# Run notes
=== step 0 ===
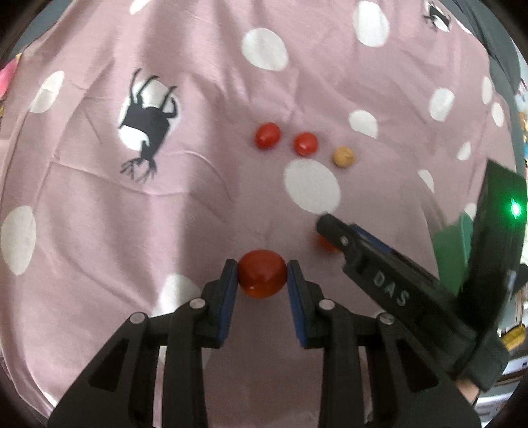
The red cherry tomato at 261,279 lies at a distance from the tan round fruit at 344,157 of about eighteen centimetres.
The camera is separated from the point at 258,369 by eleven centimetres.
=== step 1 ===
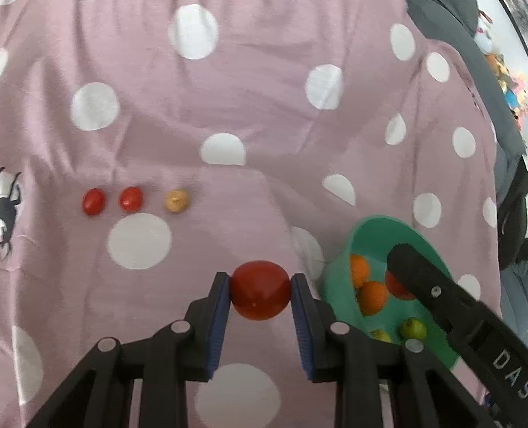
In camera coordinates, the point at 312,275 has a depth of twenty-seven centimetres.
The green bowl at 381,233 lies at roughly twenty-nine centimetres from the camera.
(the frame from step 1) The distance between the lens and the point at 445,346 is twenty-one centimetres.
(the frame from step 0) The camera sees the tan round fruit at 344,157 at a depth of twenty-two centimetres.
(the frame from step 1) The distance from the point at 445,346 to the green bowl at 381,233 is eighteen centimetres.
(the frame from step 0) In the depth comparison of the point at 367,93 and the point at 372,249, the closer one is the point at 372,249.
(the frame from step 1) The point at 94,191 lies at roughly twenty-two centimetres from the camera.
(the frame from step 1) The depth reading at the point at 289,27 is twenty-five centimetres.
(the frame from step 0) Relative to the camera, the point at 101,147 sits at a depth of thirteen centimetres.
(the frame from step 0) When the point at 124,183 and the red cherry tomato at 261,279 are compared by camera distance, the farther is the point at 124,183.
